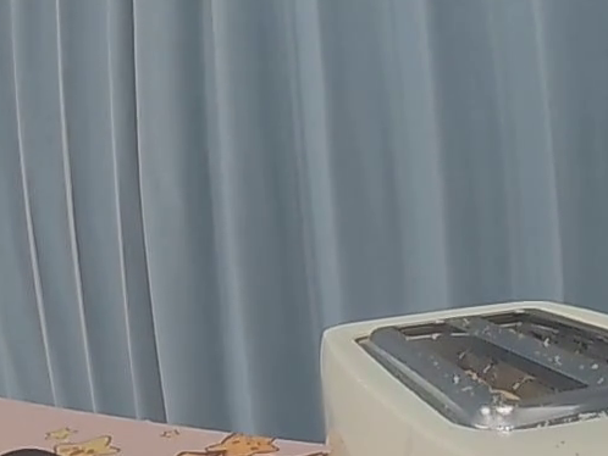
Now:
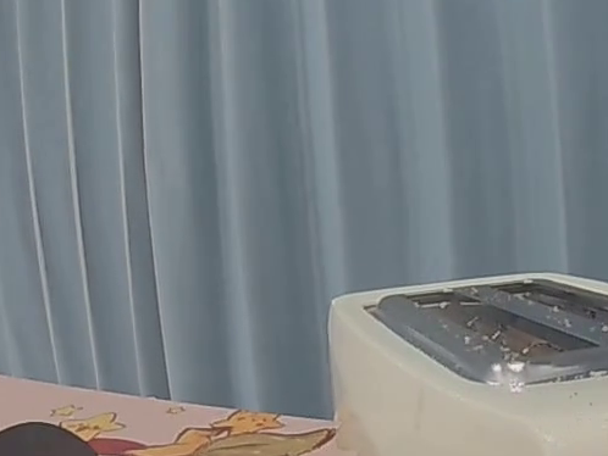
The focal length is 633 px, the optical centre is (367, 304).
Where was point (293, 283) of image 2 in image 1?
[288, 303]
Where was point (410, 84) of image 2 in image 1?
[404, 104]
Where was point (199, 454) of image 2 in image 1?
out of view
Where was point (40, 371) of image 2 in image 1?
[36, 391]
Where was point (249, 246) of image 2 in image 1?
[244, 266]
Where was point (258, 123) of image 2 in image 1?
[252, 143]
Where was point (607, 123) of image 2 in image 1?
[600, 142]
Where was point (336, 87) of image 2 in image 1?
[330, 107]
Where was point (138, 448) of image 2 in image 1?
out of view
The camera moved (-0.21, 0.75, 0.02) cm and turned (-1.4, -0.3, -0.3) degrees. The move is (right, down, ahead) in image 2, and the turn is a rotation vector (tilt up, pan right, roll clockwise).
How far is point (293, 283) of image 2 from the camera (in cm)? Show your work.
In image 1: (288, 303)
Lens distortion: small
Corrected for the turn = (288, 303) rotated by (1.4, 0.3, 0.3) degrees = (291, 287)
Shift in y = 287 - 283 = 4 px, too small to triangulate
Depth by eye ≈ 123.2 cm
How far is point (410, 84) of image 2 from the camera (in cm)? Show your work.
In image 1: (404, 104)
Lens distortion: too large to triangulate
Depth by eye ≈ 100.7 cm
